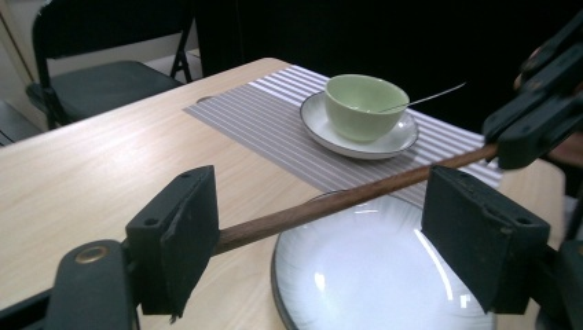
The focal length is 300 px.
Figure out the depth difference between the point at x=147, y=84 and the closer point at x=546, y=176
58.6 cm
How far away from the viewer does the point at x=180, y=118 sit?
46.4 cm
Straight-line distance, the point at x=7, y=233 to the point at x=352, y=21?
123.5 cm
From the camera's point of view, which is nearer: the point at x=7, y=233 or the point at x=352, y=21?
The point at x=7, y=233
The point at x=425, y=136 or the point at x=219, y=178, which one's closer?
The point at x=219, y=178
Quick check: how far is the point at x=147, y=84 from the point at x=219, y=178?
82.3 cm
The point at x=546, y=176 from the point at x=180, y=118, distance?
55.7 cm
